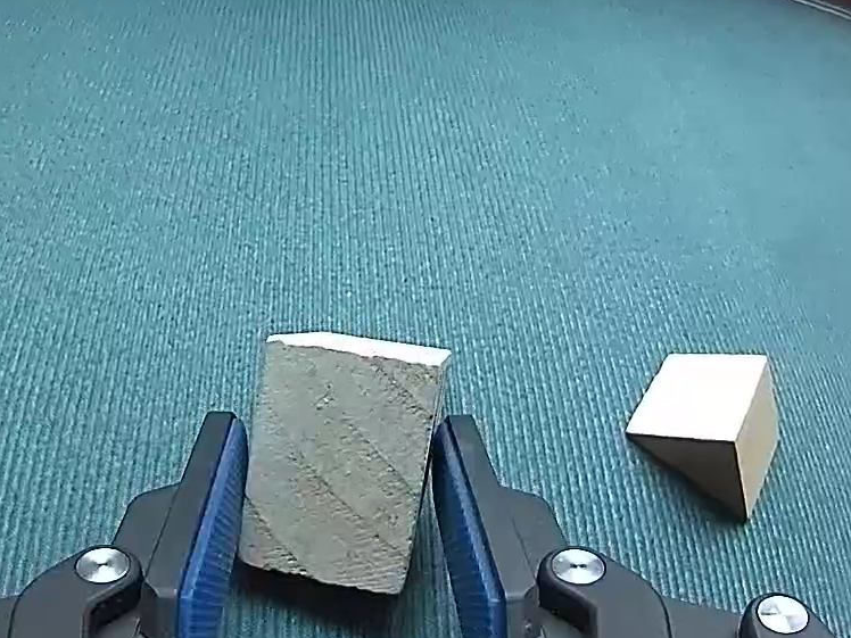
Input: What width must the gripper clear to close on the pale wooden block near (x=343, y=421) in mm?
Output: approx. 30 millimeters
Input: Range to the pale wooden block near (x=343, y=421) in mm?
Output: approx. 112 millimeters
